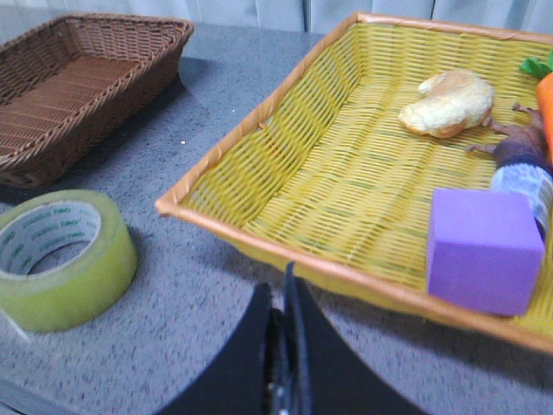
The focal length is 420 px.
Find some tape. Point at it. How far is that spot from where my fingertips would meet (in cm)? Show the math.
Where the fingertips would meet: at (284, 314), depth ≈ 11.7 cm
Tape: at (56, 298), depth ≈ 29.7 cm
Ahead = object depth − fingertip depth = 29.7 − 11.7 = 18.0 cm
Right of the fingertips ≈ -15.3 cm
Down from the fingertips ≈ 3.8 cm
Total distance = √(ahead² + right² + down²) = √(18.0² + (-15.3)² + 3.8²) = 23.9 cm
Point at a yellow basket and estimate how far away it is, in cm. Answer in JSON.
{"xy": [320, 183], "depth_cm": 40.8}
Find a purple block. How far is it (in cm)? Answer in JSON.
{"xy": [485, 250], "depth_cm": 25.6}
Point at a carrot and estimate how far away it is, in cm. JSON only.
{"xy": [542, 69], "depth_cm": 44.8}
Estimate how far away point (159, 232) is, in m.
0.389
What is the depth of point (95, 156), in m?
0.483
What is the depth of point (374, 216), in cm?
37.0
